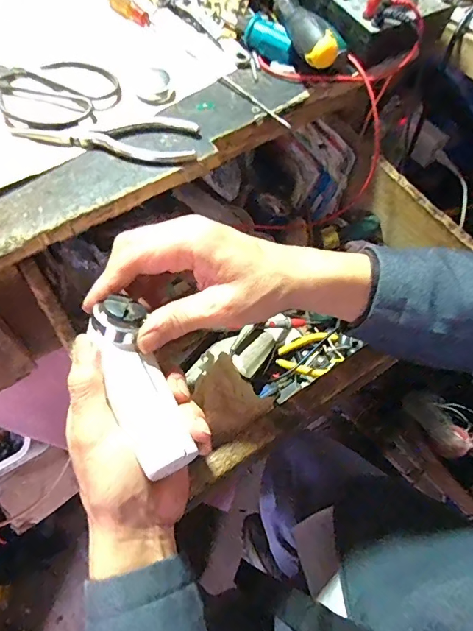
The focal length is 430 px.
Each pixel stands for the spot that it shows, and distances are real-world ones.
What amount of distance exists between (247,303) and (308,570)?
14.10 inches

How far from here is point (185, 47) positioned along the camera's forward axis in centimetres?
41.8

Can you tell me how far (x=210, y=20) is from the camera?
442 millimetres

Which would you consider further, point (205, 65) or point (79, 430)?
point (205, 65)

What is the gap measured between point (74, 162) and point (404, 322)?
28.9 centimetres

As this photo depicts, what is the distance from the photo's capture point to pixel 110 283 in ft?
0.91

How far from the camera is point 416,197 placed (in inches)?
18.41

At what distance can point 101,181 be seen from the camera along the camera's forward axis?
342 mm

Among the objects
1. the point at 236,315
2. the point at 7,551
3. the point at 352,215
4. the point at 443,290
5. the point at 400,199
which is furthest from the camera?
the point at 7,551

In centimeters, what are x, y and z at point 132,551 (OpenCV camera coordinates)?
(-6.4, 14.5, 25.3)

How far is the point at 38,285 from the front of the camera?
15.31 inches

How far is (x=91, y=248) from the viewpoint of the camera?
16.49 inches

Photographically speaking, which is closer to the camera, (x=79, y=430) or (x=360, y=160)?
(x=79, y=430)

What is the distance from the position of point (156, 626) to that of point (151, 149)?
1.124 ft

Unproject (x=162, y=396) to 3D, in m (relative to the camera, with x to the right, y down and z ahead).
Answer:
(-0.048, 0.053, 0.273)

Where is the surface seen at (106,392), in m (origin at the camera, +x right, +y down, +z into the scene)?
(-0.083, 0.050, 0.267)

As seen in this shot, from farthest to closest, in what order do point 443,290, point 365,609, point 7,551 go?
point 7,551, point 365,609, point 443,290

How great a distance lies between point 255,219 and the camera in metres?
0.52

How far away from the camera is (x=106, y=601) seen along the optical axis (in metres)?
0.24

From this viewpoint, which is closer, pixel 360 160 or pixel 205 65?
pixel 205 65

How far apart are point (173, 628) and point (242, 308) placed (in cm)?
20.0

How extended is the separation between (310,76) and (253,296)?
25.8cm

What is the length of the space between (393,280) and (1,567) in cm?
99.9
